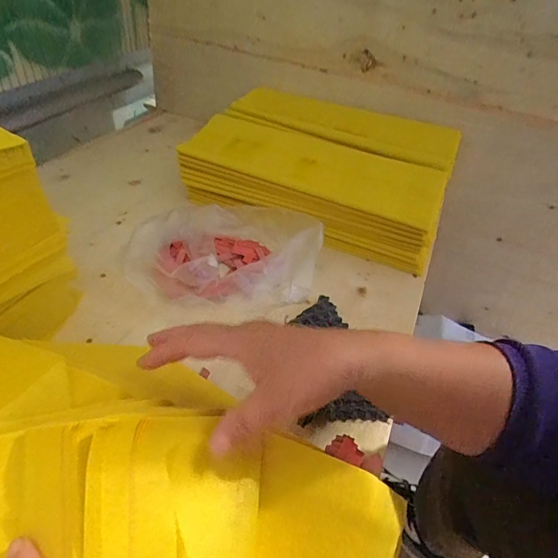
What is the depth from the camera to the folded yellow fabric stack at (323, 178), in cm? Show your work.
Edges: (179, 146), (442, 212)
Actual size parallel to the image plane ≈ 43.7 cm
Size in pixels = √((442 - 179)² + (212 - 146)²) = 271 px
Focal length ≈ 400 px
Distance = focal length × actual size / size in pixels = 400 × 43.7 / 271 = 64.5 cm
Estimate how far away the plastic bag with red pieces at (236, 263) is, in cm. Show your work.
Edges: (125, 255), (317, 259)
Actual size parallel to the image plane ≈ 23.2 cm
Size in pixels = √((317 - 125)² + (259 - 255)²) = 192 px
Distance = focal length × actual size / size in pixels = 400 × 23.2 / 192 = 48.3 cm
